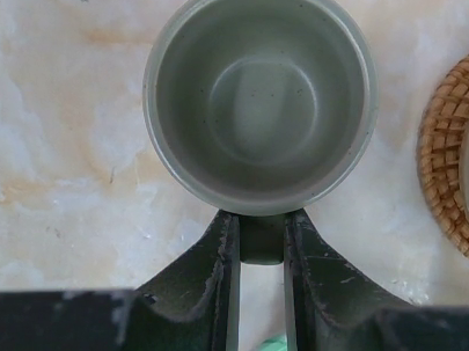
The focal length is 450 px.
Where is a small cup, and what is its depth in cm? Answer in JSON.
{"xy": [259, 87], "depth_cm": 14.0}
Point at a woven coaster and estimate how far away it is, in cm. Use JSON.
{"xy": [453, 104], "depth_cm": 18.7}
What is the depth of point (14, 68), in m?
0.188
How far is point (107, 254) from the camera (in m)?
0.184
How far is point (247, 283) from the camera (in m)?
0.184
